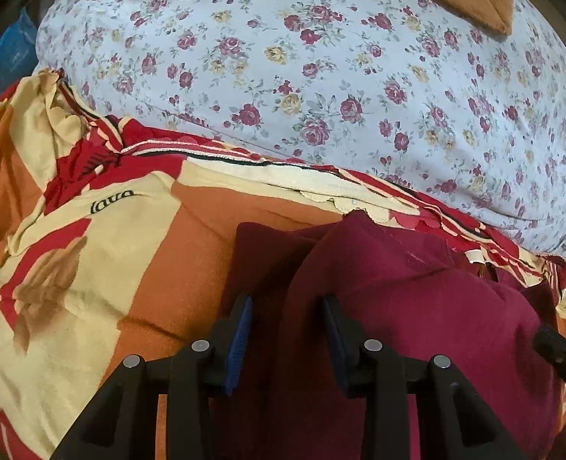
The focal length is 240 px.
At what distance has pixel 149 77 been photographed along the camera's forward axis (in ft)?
0.723

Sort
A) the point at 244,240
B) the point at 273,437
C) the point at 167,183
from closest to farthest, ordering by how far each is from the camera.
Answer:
the point at 273,437 → the point at 244,240 → the point at 167,183

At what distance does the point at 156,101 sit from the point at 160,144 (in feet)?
0.200

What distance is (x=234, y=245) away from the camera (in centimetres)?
15.6

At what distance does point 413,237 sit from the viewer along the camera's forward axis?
19.1cm

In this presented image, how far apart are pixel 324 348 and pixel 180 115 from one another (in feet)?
0.930

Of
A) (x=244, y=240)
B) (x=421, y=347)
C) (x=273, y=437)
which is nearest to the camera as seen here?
(x=273, y=437)

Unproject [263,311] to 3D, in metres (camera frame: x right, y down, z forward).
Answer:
(-0.011, 0.045, 0.124)

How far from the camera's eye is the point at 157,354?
0.108 metres

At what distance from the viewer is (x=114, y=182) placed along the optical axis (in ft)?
0.672

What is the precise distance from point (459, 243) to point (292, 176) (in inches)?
8.73

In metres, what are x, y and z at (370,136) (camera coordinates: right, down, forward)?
(0.097, -0.106, 0.238)

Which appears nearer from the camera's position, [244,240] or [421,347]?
[421,347]

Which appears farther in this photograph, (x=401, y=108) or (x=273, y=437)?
(x=401, y=108)

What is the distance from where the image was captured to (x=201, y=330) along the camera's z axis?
4.89 inches

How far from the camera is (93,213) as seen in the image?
0.543 feet

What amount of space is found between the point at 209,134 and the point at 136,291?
0.661 feet

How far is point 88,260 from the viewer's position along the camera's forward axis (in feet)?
0.424

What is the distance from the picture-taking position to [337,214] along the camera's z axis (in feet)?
0.735

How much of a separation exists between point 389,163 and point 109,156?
342mm

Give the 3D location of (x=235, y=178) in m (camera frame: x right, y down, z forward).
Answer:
(-0.047, -0.052, 0.231)

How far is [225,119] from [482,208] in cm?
37.7

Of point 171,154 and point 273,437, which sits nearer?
point 273,437
